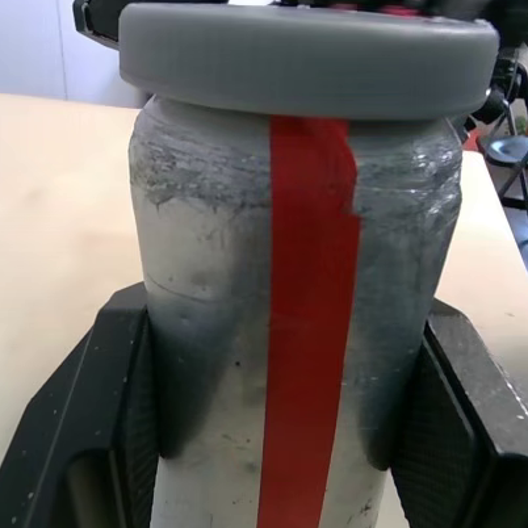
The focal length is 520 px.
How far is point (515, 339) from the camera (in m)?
0.304
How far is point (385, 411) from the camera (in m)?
0.072
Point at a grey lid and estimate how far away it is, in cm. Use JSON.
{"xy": [273, 61], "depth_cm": 5.7}
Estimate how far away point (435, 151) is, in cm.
6.2
